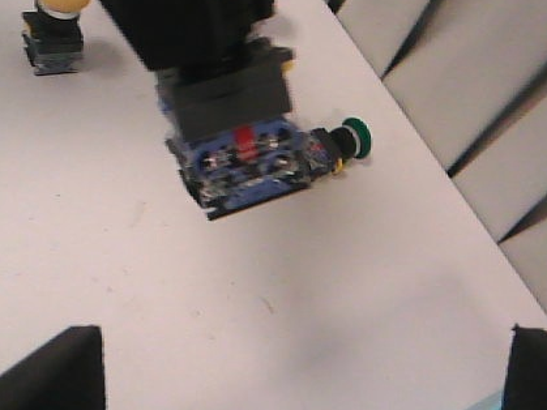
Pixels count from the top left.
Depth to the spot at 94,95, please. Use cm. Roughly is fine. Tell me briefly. The depth of the spot at 94,95 is 51 cm.
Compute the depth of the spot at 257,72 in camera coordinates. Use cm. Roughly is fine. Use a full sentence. The spot at 257,72 lies at roughly 19 cm from the camera.
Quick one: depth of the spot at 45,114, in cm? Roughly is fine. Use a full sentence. The z-distance from the camera to the spot at 45,114 is 49 cm.
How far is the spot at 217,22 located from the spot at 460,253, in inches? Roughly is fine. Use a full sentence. A straight line from the spot at 217,22 to the spot at 460,253 would be 18 in long.
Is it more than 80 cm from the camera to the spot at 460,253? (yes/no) no
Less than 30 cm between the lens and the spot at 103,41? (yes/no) no
